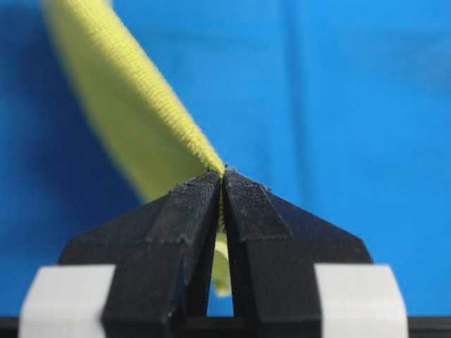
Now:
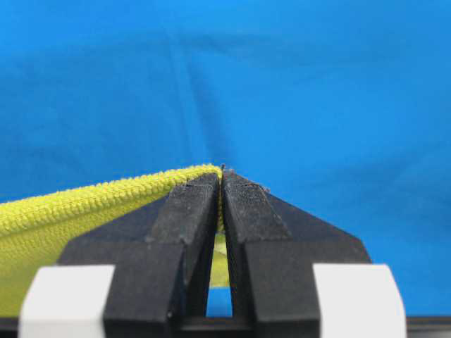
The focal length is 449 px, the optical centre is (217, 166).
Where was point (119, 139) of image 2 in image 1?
out of view
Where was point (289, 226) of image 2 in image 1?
on the gripper
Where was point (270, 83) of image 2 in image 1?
out of view
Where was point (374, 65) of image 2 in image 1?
out of view
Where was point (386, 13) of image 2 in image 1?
out of view
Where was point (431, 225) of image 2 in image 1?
[445, 99]
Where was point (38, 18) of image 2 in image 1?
out of view
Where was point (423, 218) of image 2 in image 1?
[440, 93]
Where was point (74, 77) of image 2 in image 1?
out of view
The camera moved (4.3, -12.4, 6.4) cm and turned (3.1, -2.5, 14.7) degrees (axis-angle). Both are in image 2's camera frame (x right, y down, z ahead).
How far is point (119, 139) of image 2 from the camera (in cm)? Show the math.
In image 1: out of view, so can't triangulate
Estimated depth ≈ 35.0 cm
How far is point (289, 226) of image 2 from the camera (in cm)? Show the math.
In image 1: it moves with the camera, so can't triangulate
Estimated depth ≈ 9.0 cm
